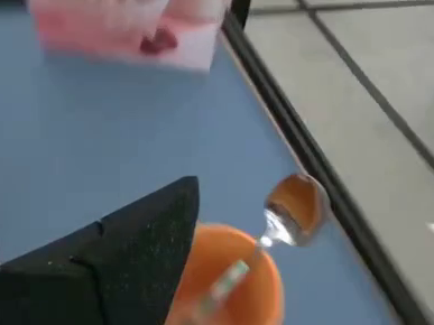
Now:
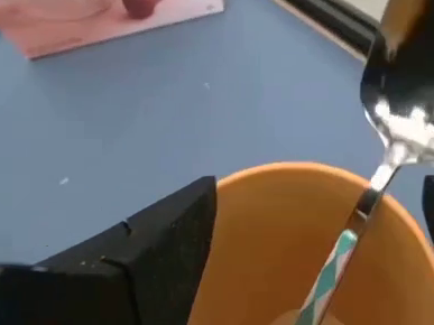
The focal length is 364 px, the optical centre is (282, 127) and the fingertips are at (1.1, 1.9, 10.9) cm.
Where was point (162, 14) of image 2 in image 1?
[164, 58]
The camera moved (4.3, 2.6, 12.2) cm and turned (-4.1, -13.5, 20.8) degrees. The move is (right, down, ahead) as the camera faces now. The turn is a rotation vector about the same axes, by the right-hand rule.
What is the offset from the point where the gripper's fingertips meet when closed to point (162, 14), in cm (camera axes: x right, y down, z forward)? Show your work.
In image 1: (164, 58)
Lens distortion: small
Corrected for the turn = (164, 58) rotated by (4.1, 13.5, -20.8) degrees = (231, 65)
Parallax in x = 231 - 162 = 69 px
Pixels from centre = 231 - 282 = -51 px
Depth = (focal length * move right - pixels from centre * move ahead) / parallax = (364 * 4.3 - (-51) * 12.2) / 69 = (1565.2 - (-622.2)) / 69 = 2187.4 / 69 = 31.7 cm
Right of the camera: about -10.6 cm
Down from the camera: about -10.0 cm
From the fingertips = (right, down, depth) - fingertips = (-10.6, -10.0, 31.7) - (1.1, 1.9, 10.9) = (-11.7, -11.9, 20.8) cm
Between the fingers? no
